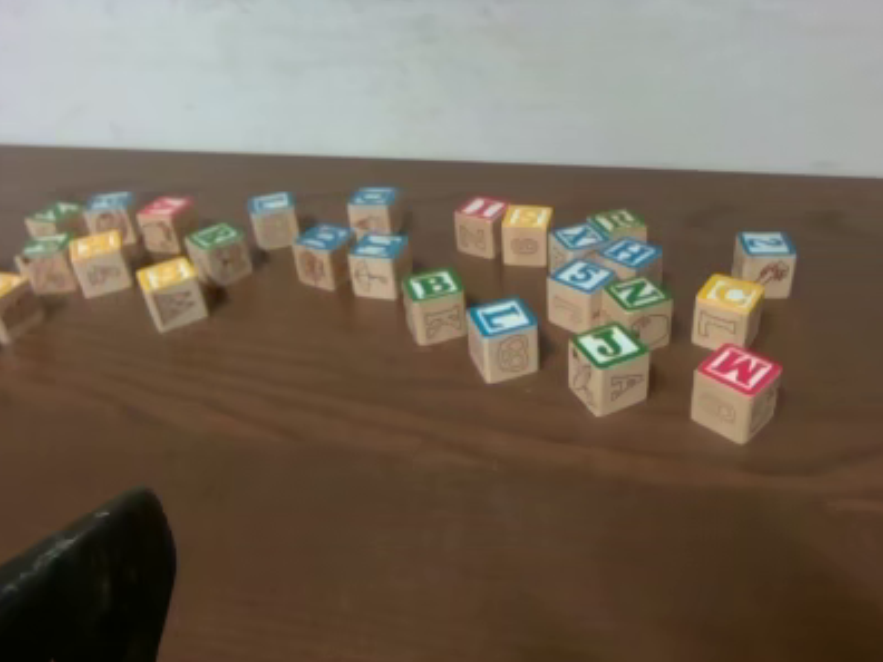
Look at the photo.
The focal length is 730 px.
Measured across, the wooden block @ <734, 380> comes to forty millimetres.
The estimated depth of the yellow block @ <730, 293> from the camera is three hundred ninety-three millimetres.
